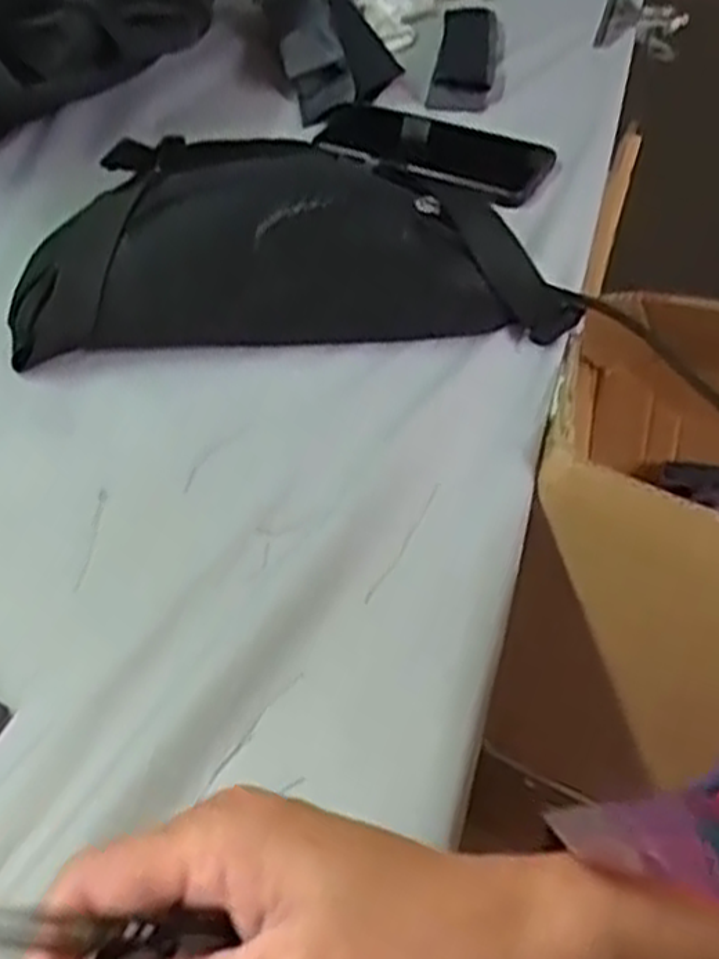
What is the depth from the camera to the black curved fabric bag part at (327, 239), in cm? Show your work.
Edges: (12, 339), (579, 311)
Real size across the line of sight ≈ 32.0 cm
Size in the image = √((579 − 12)² + (339 − 311)²) = 568 px
Focal length ≈ 1020 px
Depth = focal length × real size / size in the image = 1020 × 32.0 / 568 = 57.5 cm
